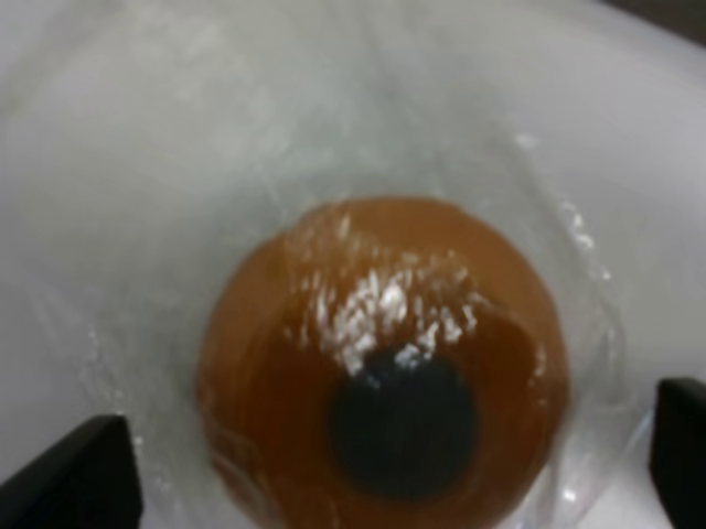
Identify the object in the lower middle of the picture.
A round, brown item with a dark center
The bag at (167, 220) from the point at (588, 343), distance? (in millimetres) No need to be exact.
Roughly 100 mm.
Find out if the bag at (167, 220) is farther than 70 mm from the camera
Yes.
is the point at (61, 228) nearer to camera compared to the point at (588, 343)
Yes.
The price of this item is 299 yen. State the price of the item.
The item costs 299 yen.
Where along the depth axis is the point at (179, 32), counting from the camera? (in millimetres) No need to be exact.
Roughly 142 mm.
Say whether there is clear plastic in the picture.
Yes, there is.
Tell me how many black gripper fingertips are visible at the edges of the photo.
There are two black gripper fingertips visible.
